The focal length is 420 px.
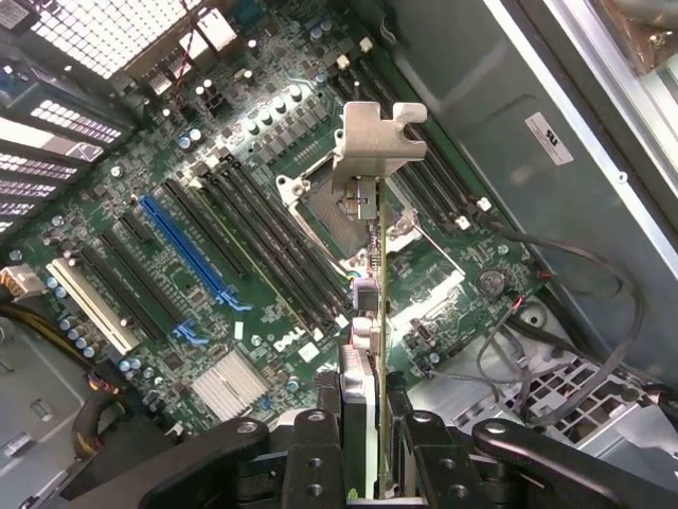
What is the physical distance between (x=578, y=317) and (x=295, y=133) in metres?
0.269

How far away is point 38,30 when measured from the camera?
20.2cm

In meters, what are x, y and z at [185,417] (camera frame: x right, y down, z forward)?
(-0.121, 0.125, 0.329)

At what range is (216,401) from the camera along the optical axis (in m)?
0.318

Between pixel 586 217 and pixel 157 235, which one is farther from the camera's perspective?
pixel 157 235

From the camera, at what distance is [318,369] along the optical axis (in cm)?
33.0

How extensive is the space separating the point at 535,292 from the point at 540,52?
21.1cm

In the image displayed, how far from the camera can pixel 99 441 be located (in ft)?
0.860

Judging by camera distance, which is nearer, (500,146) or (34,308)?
(500,146)

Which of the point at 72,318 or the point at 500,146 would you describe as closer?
the point at 500,146

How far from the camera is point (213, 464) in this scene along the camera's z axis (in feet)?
0.287

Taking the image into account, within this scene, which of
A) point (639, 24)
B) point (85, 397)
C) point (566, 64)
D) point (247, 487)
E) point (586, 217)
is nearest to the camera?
point (247, 487)

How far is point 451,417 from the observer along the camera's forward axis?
1.161 ft

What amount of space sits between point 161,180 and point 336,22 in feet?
0.576

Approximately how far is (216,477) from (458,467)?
0.051 m

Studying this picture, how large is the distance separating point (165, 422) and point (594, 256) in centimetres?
32.5

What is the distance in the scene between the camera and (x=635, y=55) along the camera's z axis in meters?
0.334

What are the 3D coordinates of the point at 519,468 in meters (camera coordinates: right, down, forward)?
(0.041, 0.048, 0.094)

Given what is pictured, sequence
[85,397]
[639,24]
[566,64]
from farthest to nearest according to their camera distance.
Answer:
[639,24] → [85,397] → [566,64]

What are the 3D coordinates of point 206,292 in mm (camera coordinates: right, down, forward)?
(-102, 25, 321)

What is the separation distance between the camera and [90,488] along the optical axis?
22.9cm

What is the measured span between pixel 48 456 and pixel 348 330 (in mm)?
206

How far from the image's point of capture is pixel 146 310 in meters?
0.320
